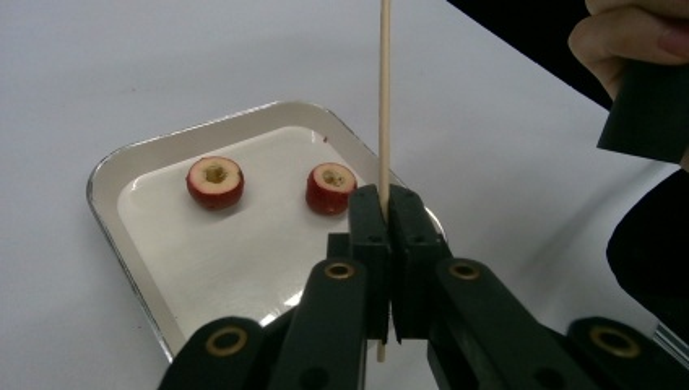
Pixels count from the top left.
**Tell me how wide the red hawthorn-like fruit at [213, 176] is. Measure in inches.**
My estimate is 1.1 in.

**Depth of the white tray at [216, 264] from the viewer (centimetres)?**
Roughly 17.6 cm.

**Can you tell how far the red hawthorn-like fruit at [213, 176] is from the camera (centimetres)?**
Roughly 19.3 cm.

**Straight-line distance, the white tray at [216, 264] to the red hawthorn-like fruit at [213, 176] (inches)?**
Best guess: 1.9 in.

